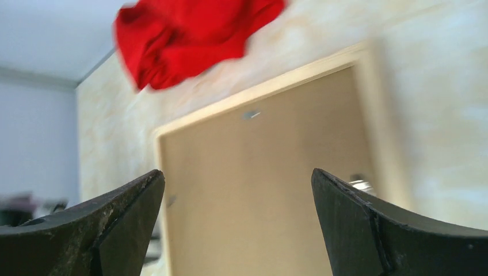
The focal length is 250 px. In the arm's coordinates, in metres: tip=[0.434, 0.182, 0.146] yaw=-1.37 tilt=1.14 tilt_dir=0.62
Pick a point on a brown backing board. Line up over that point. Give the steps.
Brown backing board: at (239, 162)
Spot straight below the gripper: (323, 171)
Error right in the picture ≈ -0.109 m
Error up in the picture ≈ 0.011 m
Picture right, in the arm's axes = (cos(yaw), sin(yaw)) = (cos(-1.37), sin(-1.37)) = (0.199, -0.980)
Picture up, in the arm's axes = (-sin(yaw), cos(yaw)) = (0.980, 0.199)
Move = error right · picture right + error up · picture up = -0.109 · (0.199, -0.980) + 0.011 · (0.980, 0.199) = (-0.011, 0.109) m
Goal = tip + move = (0.434, 0.182) + (-0.011, 0.109) = (0.423, 0.291) m
Length of the move = √((-0.011)² + 0.109²) = 0.110 m
Lined up before moving (within 0.02 m)? 0.110 ≥ 0.02, so no
